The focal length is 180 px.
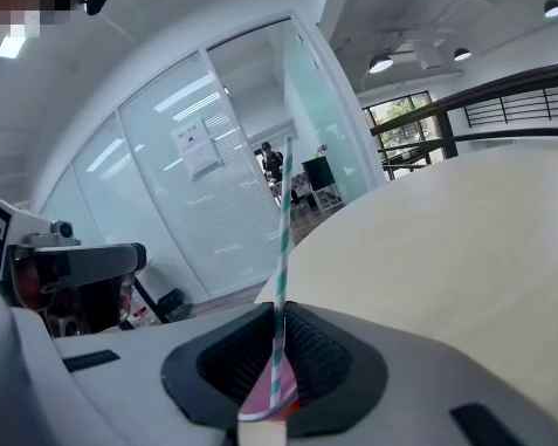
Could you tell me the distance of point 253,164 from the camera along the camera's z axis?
1449 mm

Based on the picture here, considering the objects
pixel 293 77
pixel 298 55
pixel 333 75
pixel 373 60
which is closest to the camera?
pixel 333 75

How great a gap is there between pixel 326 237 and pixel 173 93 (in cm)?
181.0

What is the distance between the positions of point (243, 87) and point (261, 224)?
3184 mm

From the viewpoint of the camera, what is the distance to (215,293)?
182.1 centimetres

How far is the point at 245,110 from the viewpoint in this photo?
11.264ft

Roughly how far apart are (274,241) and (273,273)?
13.58 inches

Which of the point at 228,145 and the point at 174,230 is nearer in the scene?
the point at 228,145

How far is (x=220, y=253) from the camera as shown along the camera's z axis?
1.686 meters

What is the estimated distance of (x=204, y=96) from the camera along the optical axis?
4.123 feet

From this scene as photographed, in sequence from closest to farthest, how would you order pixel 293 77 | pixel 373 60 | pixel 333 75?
pixel 333 75
pixel 293 77
pixel 373 60

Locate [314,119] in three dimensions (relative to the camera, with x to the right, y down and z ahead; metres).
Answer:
(0.439, -1.290, 1.988)

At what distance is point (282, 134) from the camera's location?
3712 millimetres

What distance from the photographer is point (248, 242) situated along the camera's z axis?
165.6 cm

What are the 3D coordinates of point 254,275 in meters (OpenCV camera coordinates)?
(-0.249, 0.535, 1.760)

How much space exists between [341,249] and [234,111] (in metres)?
1.495

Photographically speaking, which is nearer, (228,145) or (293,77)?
(228,145)

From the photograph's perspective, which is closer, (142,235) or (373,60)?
(142,235)

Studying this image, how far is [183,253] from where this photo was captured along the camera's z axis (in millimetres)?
1682

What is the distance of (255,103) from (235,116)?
2688mm

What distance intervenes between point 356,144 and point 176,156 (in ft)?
5.281

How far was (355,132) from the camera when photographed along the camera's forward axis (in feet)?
4.422

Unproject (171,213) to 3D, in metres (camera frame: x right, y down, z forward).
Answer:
(-1.038, -0.081, 1.560)
